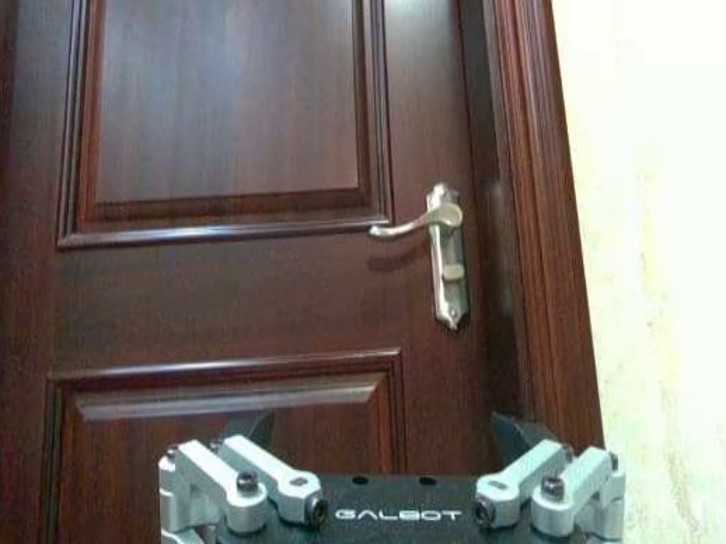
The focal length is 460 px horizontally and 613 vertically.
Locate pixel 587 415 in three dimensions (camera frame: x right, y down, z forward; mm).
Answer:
(235, 113, 476)

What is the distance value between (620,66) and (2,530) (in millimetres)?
838

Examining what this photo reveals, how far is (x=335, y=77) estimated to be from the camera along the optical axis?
0.641 m

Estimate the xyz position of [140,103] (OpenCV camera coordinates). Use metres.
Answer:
(-0.306, -0.174, 0.622)

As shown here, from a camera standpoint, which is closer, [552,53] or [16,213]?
[552,53]

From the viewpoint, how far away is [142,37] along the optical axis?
0.639 meters

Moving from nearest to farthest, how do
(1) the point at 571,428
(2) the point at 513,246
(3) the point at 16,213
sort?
(1) the point at 571,428 < (2) the point at 513,246 < (3) the point at 16,213

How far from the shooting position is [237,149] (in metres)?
0.617

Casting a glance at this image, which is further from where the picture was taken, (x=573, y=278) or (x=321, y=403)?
(x=321, y=403)

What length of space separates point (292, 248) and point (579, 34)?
0.406 m

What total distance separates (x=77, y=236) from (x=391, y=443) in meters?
0.452

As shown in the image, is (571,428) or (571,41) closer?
(571,428)

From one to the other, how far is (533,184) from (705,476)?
0.291 m

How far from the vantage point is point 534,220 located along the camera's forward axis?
52.3 cm

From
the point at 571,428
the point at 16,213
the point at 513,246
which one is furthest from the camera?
the point at 16,213

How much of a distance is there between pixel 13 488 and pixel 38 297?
173 millimetres

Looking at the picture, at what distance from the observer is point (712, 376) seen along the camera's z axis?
49.1cm

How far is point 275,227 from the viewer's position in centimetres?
60.1

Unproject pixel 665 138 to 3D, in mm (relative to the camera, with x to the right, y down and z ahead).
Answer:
(352, -117, 531)

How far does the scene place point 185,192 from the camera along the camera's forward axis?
604 mm

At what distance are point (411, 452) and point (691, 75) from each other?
478 mm

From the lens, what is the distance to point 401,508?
12.7 centimetres

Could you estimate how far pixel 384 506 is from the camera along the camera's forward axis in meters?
0.127
